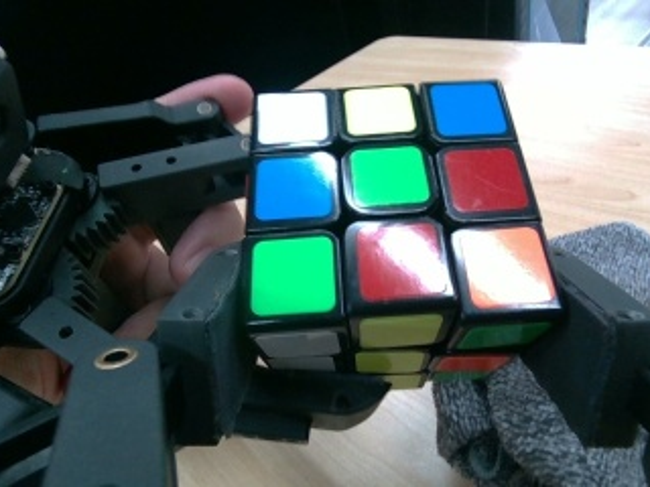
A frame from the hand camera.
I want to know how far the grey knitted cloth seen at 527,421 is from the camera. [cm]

13.4 cm

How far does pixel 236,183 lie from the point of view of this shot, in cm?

14.2 cm

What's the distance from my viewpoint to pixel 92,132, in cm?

13.7 cm

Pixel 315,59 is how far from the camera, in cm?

133.2 cm

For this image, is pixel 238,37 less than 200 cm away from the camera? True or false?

true

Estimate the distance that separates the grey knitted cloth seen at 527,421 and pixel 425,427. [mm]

77 mm

